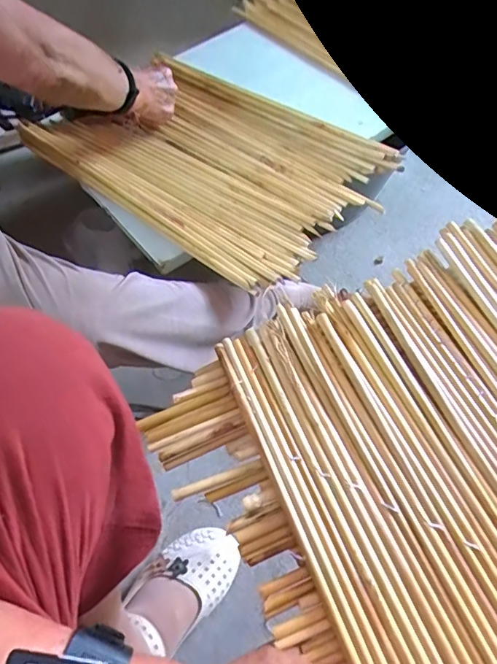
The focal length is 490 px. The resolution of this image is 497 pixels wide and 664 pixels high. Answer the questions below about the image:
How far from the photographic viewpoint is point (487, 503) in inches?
13.32

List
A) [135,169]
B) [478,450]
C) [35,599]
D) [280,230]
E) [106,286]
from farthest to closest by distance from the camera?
[135,169], [280,230], [106,286], [478,450], [35,599]

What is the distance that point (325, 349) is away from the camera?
1.369 ft

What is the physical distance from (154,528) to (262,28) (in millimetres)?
976

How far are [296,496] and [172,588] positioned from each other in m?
0.298

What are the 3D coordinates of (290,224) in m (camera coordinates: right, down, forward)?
(0.056, -0.145, 0.658)

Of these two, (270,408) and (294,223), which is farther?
(294,223)

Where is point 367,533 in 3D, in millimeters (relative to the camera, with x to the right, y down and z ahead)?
(82, 139, 337)

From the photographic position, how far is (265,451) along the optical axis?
0.376 meters

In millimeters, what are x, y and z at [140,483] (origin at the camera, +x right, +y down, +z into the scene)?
(-81, 113, 365)

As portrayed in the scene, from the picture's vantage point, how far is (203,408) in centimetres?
40.8

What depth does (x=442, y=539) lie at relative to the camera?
1.088 feet

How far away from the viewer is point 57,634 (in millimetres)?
276

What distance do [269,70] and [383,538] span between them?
0.962 metres

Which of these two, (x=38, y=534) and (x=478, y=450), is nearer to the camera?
(x=38, y=534)

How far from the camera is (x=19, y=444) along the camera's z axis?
0.931ft

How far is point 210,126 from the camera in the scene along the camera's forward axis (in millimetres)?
817

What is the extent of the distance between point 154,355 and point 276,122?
1.511 feet

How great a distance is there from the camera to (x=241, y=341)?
0.429m

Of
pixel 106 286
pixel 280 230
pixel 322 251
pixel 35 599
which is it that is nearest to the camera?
pixel 35 599

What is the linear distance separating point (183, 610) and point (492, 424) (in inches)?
15.62

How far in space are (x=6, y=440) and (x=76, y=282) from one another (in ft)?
0.754

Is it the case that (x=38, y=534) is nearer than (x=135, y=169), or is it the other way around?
(x=38, y=534)
